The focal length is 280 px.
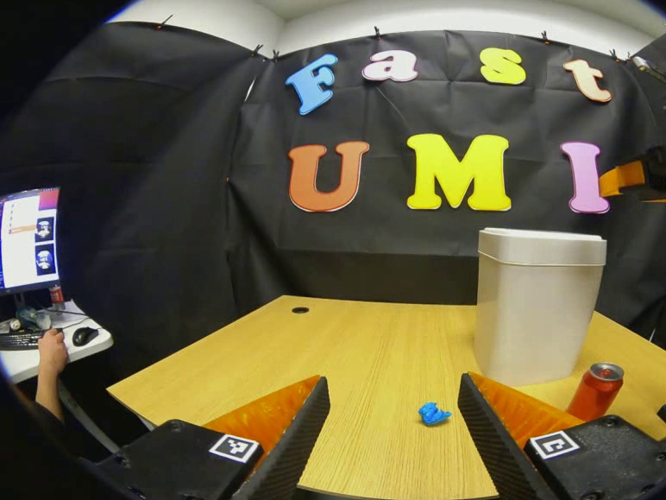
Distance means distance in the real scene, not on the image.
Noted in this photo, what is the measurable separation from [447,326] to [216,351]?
1.660 feet

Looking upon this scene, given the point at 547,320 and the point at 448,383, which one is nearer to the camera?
the point at 547,320

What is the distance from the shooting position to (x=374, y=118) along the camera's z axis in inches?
36.11

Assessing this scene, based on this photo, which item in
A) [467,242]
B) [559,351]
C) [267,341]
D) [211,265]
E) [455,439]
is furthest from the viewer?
[211,265]

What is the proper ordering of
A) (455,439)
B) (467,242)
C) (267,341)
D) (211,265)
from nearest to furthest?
(455,439) < (267,341) < (467,242) < (211,265)

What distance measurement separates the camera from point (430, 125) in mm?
843

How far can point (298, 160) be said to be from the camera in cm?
99.9

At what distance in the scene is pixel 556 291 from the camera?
270 mm

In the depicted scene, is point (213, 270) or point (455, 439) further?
point (213, 270)

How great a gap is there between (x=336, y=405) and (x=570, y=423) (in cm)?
32.1

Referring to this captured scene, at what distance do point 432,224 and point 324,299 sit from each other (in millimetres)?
431

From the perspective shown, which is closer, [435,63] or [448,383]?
[448,383]

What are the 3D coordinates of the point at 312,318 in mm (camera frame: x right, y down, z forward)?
(-56, 194, 682)

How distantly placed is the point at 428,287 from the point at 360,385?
50.4cm

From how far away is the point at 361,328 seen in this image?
60.2 cm

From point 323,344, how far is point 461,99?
1.010 meters

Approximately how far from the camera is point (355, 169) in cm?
92.7

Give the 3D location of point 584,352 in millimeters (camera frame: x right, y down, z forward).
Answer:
(467, 226, 327)

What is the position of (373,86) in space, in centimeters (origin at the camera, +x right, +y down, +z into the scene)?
(12.0, -75.2, 93.2)

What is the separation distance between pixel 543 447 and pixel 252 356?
50.4cm

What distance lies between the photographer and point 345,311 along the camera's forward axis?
0.729 meters

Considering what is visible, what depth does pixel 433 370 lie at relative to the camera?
1.284 feet

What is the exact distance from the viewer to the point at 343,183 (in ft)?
3.077
